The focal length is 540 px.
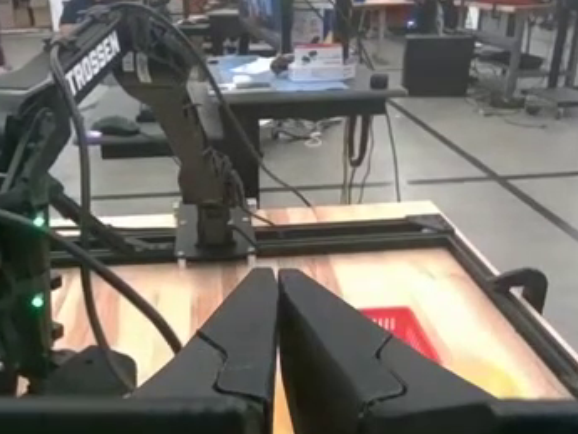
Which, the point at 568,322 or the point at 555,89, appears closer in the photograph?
the point at 568,322

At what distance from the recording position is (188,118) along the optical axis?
2.066ft

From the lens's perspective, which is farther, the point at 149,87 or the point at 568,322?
the point at 568,322

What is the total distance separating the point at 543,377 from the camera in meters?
0.626

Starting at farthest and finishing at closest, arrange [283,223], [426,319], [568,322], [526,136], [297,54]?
[526,136] > [568,322] > [297,54] > [283,223] > [426,319]

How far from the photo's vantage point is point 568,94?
4.223 metres

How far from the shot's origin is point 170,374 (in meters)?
0.064

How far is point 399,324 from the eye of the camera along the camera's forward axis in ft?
2.076

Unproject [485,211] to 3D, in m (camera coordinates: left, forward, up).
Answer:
(-0.954, 2.813, 0.028)

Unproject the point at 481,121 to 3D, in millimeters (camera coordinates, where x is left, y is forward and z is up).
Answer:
(-1388, 4127, 700)

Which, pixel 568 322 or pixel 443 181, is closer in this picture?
pixel 568 322

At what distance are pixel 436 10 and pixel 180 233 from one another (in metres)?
4.126

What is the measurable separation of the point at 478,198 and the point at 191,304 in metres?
2.487

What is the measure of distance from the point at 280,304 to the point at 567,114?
15.524 feet

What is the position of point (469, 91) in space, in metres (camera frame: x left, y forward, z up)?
(-1.412, 4.449, 0.997)

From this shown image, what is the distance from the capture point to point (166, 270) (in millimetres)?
806

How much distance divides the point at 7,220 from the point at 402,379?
0.306 metres

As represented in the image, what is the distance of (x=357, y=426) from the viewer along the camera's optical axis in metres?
0.063

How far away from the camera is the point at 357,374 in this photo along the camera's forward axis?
6.7cm

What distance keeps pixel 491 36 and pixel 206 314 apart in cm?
412.3

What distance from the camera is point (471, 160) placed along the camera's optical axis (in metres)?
3.463

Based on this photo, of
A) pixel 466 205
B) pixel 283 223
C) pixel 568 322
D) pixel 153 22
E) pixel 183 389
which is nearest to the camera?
pixel 183 389

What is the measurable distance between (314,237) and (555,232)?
211.5 centimetres
